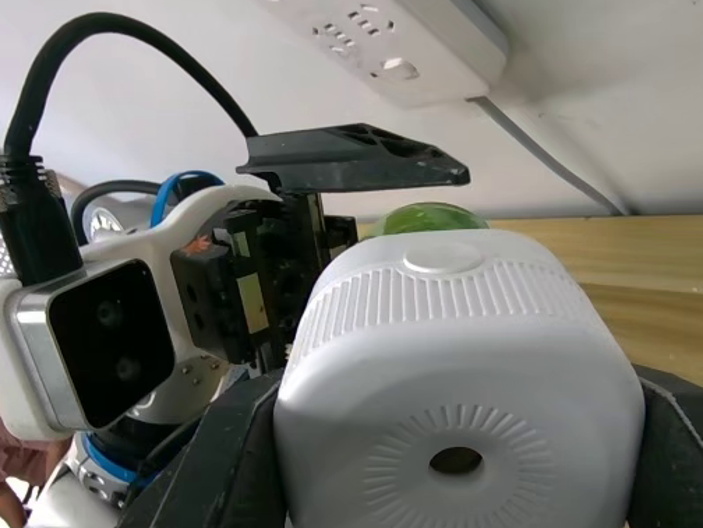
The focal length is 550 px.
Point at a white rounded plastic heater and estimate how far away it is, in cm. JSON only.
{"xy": [459, 412], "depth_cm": 8.0}
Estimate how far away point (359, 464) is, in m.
0.084
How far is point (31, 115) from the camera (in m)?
0.142
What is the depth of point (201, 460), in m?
0.069
